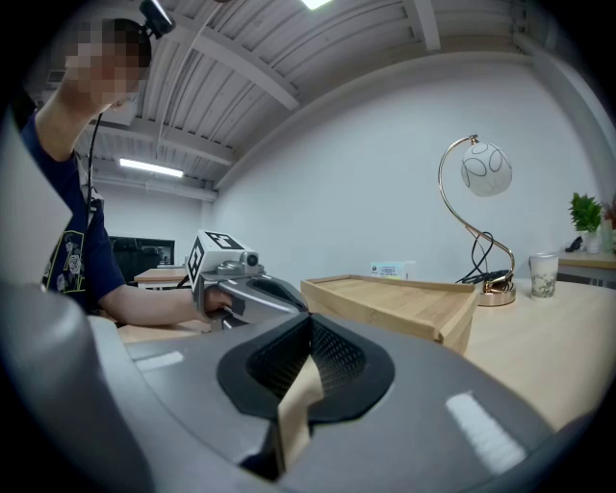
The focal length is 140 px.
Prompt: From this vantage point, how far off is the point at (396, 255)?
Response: 3.2 ft

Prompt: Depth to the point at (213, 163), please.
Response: 8.7 ft

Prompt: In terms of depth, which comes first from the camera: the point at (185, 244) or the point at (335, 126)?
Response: the point at (335, 126)

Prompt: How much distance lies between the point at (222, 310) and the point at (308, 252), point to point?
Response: 4.2 ft

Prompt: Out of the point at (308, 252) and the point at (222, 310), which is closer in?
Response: the point at (222, 310)

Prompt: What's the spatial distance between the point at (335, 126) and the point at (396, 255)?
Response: 4.6 ft

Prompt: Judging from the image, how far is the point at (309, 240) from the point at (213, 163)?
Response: 10.0 ft

